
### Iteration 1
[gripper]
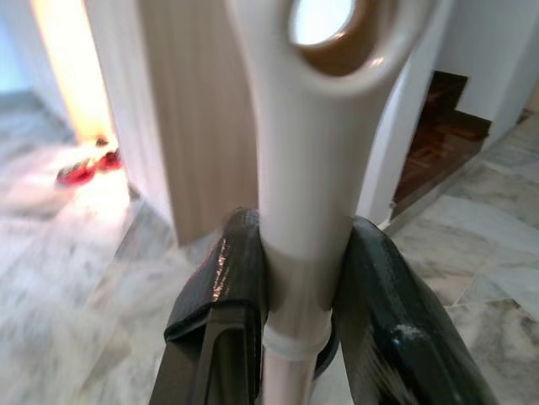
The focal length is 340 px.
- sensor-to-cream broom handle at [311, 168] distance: 6.3 cm
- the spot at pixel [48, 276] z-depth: 110.2 cm
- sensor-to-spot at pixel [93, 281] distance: 109.0 cm
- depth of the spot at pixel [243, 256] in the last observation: 7.1 cm

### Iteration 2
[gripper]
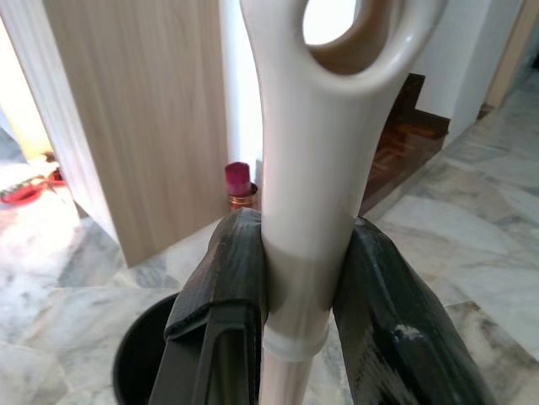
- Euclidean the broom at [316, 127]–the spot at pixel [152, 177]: 108.3 cm
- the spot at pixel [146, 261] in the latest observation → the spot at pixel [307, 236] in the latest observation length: 120.8 cm
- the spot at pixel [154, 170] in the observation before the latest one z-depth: 110.7 cm
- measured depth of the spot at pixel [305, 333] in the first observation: 9.4 cm
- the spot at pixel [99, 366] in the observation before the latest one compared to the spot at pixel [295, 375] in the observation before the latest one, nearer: The spot at pixel [295, 375] in the observation before the latest one
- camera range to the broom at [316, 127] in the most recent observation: 5.9 cm
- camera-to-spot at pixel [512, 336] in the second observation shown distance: 97.0 cm
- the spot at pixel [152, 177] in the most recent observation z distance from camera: 107.0 cm
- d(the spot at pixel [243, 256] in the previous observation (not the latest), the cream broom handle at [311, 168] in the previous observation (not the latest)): 2.4 cm
